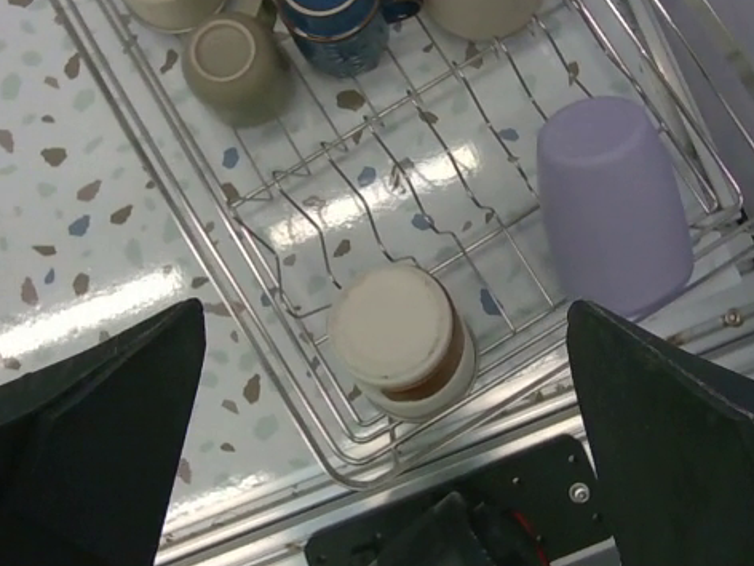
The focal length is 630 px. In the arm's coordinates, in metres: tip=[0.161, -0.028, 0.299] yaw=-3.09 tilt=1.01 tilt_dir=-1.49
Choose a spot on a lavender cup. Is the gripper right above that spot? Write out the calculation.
Lavender cup: pixel (620, 240)
Where the gripper would land: (406, 321)
Error right in the picture ≈ 0.108 m
Error up in the picture ≈ 0.039 m
Picture right, in the arm's axes = (cos(yaw), sin(yaw)) = (cos(-3.09), sin(-3.09)) = (-0.999, -0.052)
Picture up, in the arm's axes = (-sin(yaw), cos(yaw)) = (0.052, -0.999)
Move = error right × picture right + error up × picture up = 0.108 × (-0.999, -0.052) + 0.039 × (0.052, -0.999) = (-0.106, -0.045) m
Goal = tip + move = (0.161, -0.028) + (-0.106, -0.045) = (0.055, -0.073) m
Length of the move = √((-0.106)² + (-0.045)²) = 0.115 m
Lined up (within 0.02 m)? 0.115 ≥ 0.02, so no
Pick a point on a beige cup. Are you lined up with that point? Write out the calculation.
Beige cup: pixel (237, 71)
Where the gripper would land: (406, 321)
Error right in the picture ≈ -0.101 m
Error up in the picture ≈ 0.149 m
Picture right, in the arm's axes = (cos(yaw), sin(yaw)) = (cos(-3.09), sin(-3.09)) = (-0.999, -0.052)
Picture up, in the arm's axes = (-sin(yaw), cos(yaw)) = (0.052, -0.999)
Move = error right × picture right + error up × picture up = -0.101 × (-0.999, -0.052) + 0.149 × (0.052, -0.999) = (0.109, -0.144) m
Goal = tip + move = (0.161, -0.028) + (0.109, -0.144) = (0.270, -0.172) m
Length of the move = √(0.109² + (-0.144)²) = 0.181 m
Lined up (within 0.02 m)? 0.181 ≥ 0.02, so no
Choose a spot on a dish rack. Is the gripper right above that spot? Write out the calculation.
Dish rack: pixel (403, 160)
Where the gripper would land: (406, 321)
Error right in the picture ≈ -0.005 m
Error up in the picture ≈ 0.115 m
Picture right, in the arm's axes = (cos(yaw), sin(yaw)) = (cos(-3.09), sin(-3.09)) = (-0.999, -0.052)
Picture up, in the arm's axes = (-sin(yaw), cos(yaw)) = (0.052, -0.999)
Move = error right × picture right + error up × picture up = -0.005 × (-0.999, -0.052) + 0.115 × (0.052, -0.999) = (0.011, -0.115) m
Goal = tip + move = (0.161, -0.028) + (0.011, -0.115) = (0.172, -0.143) m
Length of the move = √(0.011² + (-0.115)²) = 0.116 m
Lined up (within 0.02 m)? 0.116 ≥ 0.02, so no
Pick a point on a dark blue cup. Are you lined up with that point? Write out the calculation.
Dark blue cup: pixel (339, 11)
Where the gripper would land: (406, 321)
Error right in the picture ≈ -0.036 m
Error up in the picture ≈ 0.171 m
Picture right, in the arm's axes = (cos(yaw), sin(yaw)) = (cos(-3.09), sin(-3.09)) = (-0.999, -0.052)
Picture up, in the arm's axes = (-sin(yaw), cos(yaw)) = (0.052, -0.999)
Move = error right × picture right + error up × picture up = -0.036 × (-0.999, -0.052) + 0.171 × (0.052, -0.999) = (0.045, -0.169) m
Goal = tip + move = (0.161, -0.028) + (0.045, -0.169) = (0.206, -0.197) m
Length of the move = √(0.045² + (-0.169)²) = 0.175 m
Lined up (within 0.02 m)? 0.175 ≥ 0.02, so no
